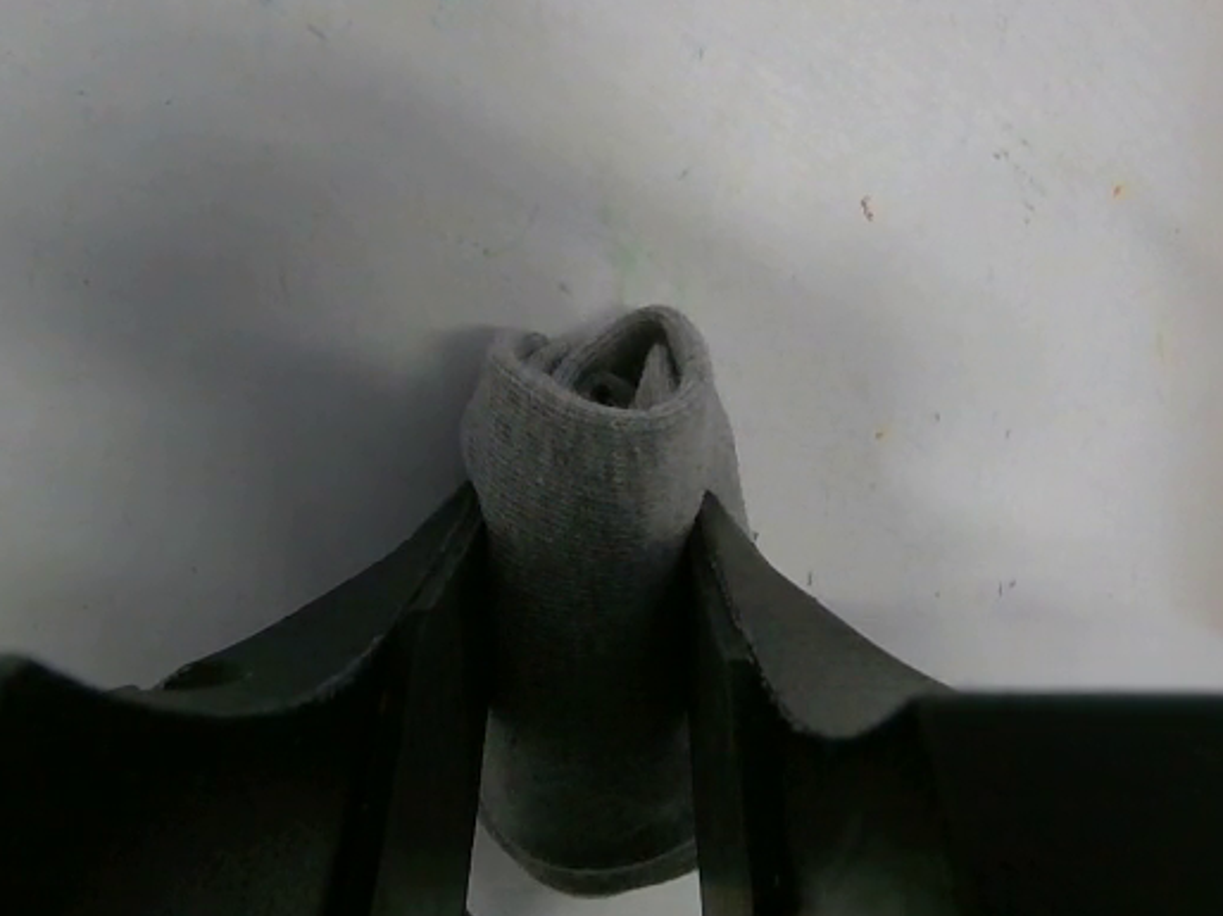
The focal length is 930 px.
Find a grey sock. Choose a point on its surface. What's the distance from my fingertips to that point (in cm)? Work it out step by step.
Where the fingertips would meet: pixel (594, 507), depth ~ 14.9 cm
Grey sock: pixel (596, 431), depth ~ 12.3 cm
Forward = object depth - fingertip depth = 12.3 - 14.9 = -2.6 cm
Right of the fingertips ~ 0.1 cm
Down from the fingertips ~ -1.3 cm
Distance = sqrt(forward**2 + right**2 + down**2) = sqrt((-2.6)**2 + 0.1**2 + (-1.3)**2) = 2.9 cm
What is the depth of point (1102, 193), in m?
0.26
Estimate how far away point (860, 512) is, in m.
0.23
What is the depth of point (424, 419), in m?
0.15
